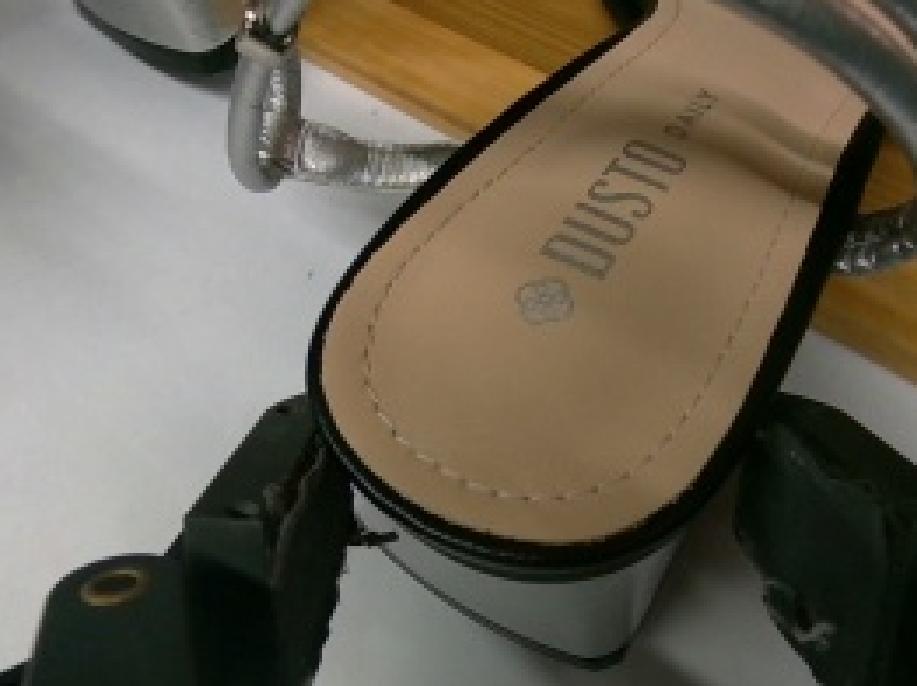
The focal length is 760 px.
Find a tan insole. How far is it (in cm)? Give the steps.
Position in the image: (554, 320)
Edge pixels: (449, 182), (753, 369)
Span in pixels = sqrt((753 - 449)^2 + (369 - 182)^2) = 357 px
Physical span ≈ 4.4 cm
Depth = focal length * physical span / span in pixels = 760 * 4.4 / 357 = 9.4 cm
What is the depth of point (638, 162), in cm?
9.9
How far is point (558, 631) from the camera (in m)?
0.099
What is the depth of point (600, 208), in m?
0.094
